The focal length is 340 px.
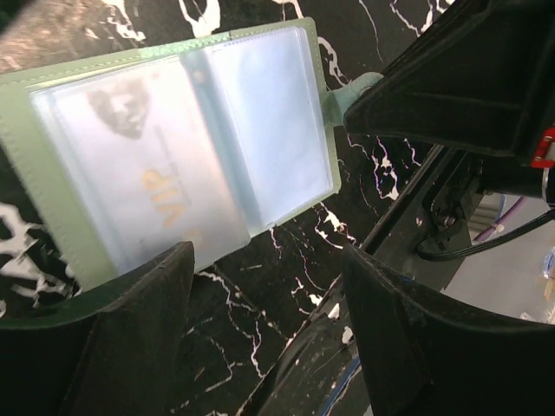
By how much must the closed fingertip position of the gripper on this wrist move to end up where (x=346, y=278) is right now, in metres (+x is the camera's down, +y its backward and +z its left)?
(0.010, 0.011, -0.033)

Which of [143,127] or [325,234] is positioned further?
[325,234]

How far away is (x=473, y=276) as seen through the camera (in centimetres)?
39.7

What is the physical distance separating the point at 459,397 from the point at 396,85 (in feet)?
0.45

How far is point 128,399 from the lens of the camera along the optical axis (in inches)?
3.24

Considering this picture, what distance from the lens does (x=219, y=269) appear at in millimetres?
187

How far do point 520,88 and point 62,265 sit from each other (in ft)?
0.67

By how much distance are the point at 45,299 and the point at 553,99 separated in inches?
8.48

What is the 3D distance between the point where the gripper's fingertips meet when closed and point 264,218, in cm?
4.0

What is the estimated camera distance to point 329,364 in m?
0.27

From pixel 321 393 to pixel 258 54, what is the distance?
24.9cm

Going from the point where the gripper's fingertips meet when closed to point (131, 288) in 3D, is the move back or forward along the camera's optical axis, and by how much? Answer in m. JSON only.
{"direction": "back", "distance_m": 0.058}

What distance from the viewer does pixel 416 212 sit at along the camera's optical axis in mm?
298

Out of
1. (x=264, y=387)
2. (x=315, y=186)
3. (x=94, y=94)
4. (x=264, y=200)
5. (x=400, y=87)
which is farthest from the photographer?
(x=264, y=387)

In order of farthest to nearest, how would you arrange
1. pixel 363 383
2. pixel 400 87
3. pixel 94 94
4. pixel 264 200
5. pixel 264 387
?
pixel 363 383 → pixel 264 387 → pixel 264 200 → pixel 400 87 → pixel 94 94

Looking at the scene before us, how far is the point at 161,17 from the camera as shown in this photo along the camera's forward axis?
146mm

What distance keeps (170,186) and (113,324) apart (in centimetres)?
8.8

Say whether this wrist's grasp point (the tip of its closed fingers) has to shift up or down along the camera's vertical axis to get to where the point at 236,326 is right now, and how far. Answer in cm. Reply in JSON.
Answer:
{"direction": "down", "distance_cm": 5.0}

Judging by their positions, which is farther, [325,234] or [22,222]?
[325,234]

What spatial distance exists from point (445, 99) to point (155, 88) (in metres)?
0.13

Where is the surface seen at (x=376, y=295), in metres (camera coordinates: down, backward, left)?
(0.025, -0.100, -0.031)

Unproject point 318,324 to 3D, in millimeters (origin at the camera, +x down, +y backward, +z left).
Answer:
(83, -249, -35)

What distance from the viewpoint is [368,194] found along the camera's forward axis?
0.25m

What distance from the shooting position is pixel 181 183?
0.15 m

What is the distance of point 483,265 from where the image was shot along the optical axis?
40.9 centimetres

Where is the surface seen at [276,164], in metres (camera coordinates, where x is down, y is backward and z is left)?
(-0.025, -0.185, -0.003)
